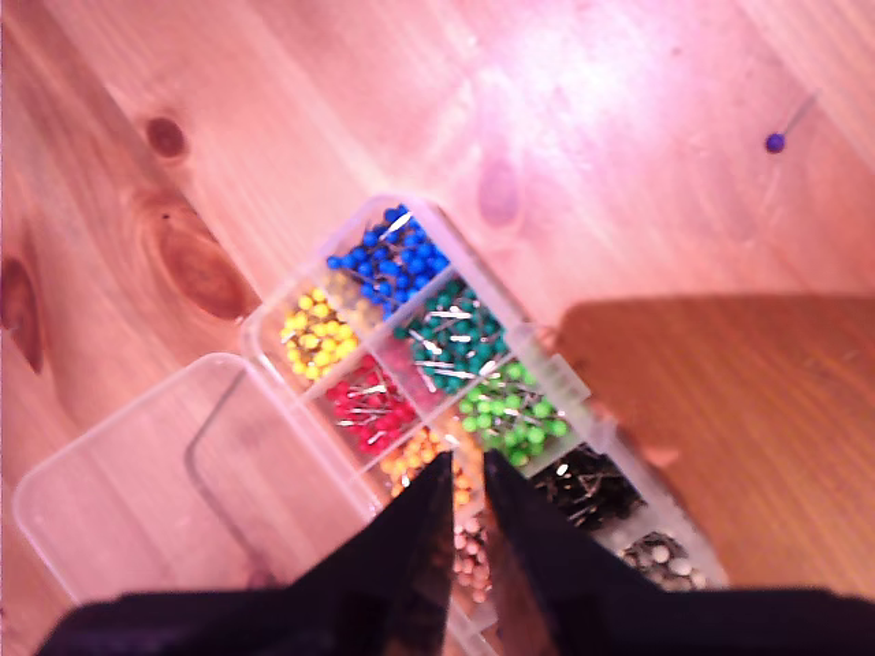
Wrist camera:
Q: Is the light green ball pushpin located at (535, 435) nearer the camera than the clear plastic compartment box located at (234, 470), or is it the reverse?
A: the light green ball pushpin
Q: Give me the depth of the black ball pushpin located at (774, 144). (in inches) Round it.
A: about 5 inches
